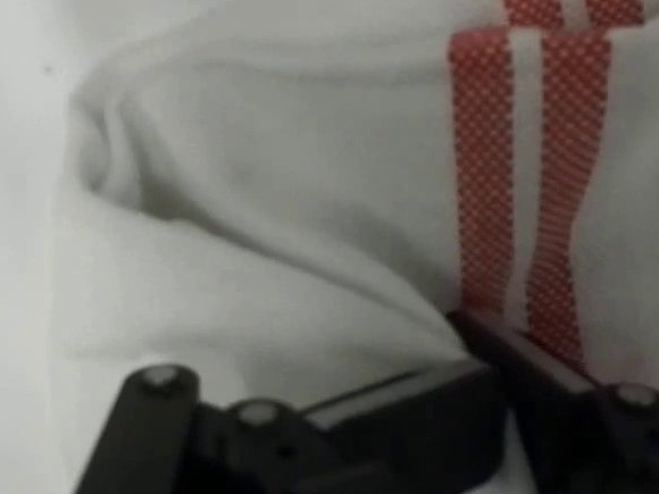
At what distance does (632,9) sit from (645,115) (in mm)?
19

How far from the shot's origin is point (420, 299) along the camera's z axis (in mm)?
159

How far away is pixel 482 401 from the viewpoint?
141 millimetres

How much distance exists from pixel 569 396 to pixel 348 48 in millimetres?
70

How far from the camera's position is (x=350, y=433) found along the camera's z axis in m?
0.13

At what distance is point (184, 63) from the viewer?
0.484 ft

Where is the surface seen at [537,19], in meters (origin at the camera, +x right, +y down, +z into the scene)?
(0.037, -0.041, 0.151)

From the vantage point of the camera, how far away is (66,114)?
152mm

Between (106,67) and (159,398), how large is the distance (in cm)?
6.2

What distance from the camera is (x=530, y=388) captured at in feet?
0.46

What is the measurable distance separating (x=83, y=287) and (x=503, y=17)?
0.09 m

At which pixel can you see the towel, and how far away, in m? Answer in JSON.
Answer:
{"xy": [374, 162], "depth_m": 0.156}

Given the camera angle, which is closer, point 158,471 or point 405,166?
point 158,471

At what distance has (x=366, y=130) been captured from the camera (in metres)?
0.15

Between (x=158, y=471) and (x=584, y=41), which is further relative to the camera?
(x=584, y=41)

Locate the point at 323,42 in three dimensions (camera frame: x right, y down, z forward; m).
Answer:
(-0.001, -0.036, 0.148)

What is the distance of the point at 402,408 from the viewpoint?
0.13 m
